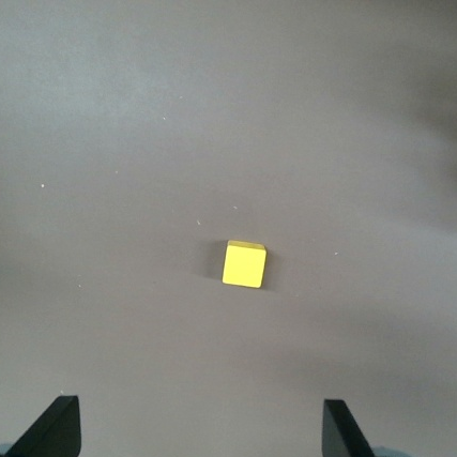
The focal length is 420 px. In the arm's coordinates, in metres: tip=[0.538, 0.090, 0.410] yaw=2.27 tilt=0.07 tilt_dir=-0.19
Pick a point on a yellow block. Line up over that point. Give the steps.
Yellow block: at (245, 257)
Going straight down, the gripper lands at: (236, 261)
Error right in the picture ≈ 0.012 m
Error up in the picture ≈ 0.005 m
Picture right, in the arm's axes = (cos(yaw), sin(yaw)) = (cos(2.27), sin(2.27)) = (-0.644, 0.765)
Picture up, in the arm's axes = (-sin(yaw), cos(yaw)) = (-0.765, -0.644)
Move = error right × picture right + error up × picture up = 0.012 × (-0.644, 0.765) + 0.005 × (-0.765, -0.644) = (-0.012, 0.006) m
Goal = tip + move = (0.538, 0.090) + (-0.012, 0.006) = (0.526, 0.096) m
Length of the move = √((-0.012)² + 0.006²) = 0.013 m
Lined up before the move (within 0.02 m)? 0.013 < 0.02, so yes
